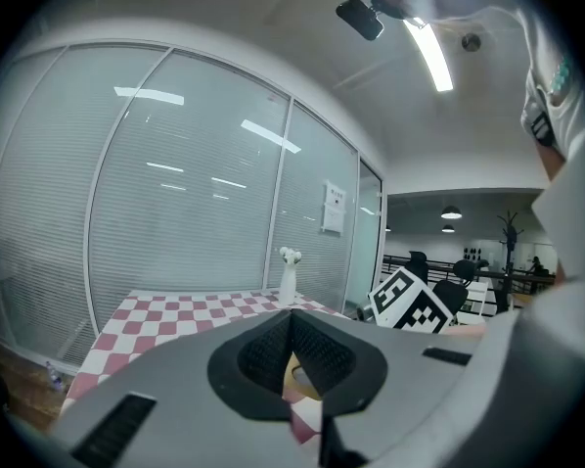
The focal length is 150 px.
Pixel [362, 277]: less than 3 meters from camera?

yes

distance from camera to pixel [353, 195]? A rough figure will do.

1.6 meters

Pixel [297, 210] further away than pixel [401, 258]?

no

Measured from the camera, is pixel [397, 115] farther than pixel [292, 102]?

yes

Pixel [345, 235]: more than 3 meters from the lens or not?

no

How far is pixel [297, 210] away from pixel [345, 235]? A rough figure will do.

0.7 meters

